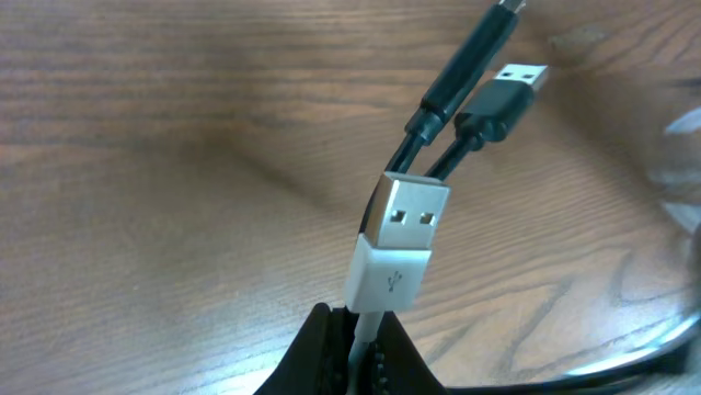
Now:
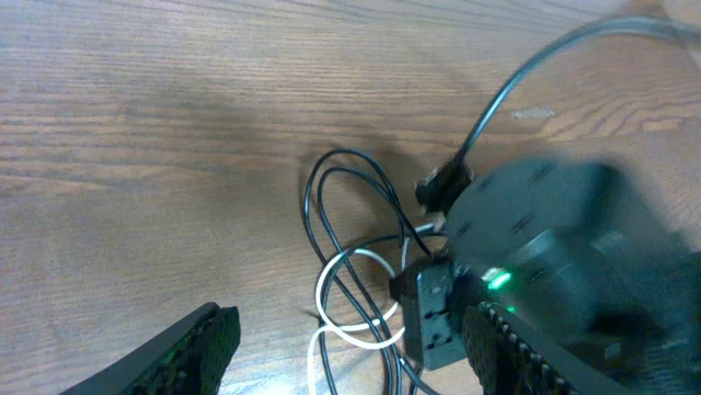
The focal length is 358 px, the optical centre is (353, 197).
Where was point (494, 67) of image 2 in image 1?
out of view
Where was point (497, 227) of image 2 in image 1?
moved
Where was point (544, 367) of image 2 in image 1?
on the gripper
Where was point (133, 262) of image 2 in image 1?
[11, 296]
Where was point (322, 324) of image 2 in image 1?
hidden
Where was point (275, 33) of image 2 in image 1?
out of view
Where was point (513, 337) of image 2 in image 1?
on the gripper
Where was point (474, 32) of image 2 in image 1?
out of view
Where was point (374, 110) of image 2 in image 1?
[362, 42]
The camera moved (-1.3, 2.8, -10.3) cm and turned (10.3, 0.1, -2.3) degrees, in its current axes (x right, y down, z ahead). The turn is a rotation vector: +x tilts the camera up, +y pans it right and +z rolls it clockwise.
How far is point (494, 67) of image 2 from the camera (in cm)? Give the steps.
Same point in image 1: out of view, so can't triangulate
Estimated depth ≈ 51.3 cm
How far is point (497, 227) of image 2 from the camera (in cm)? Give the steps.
Same point in image 1: it moved, so can't triangulate
Estimated depth ≈ 15.7 cm
